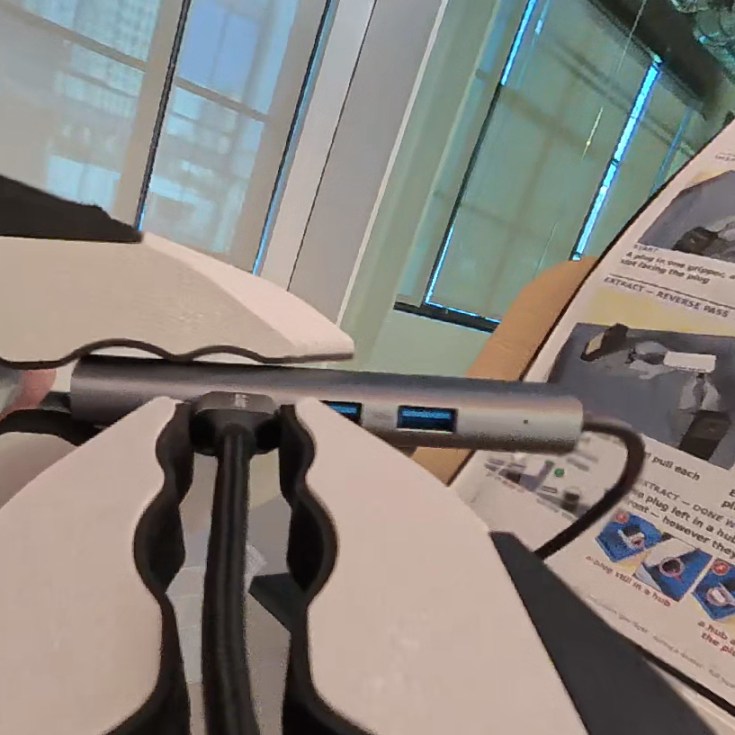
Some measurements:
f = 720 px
Tell me which of the spot at (165,467) and the spot at (24,427) is more distant from the lens. That would be the spot at (24,427).
Estimate, in the real 3D scene, the distance from the spot at (165,467) to the spot at (79,321). Use centimeters. ~6.1 centimetres
For this image, determine the depth of the spot at (62,649). Use centimeters. Maybe 7.1 centimetres.
Tell me the distance between the camera and the spot at (327,303). Use centimeters. Around 366.8 centimetres.
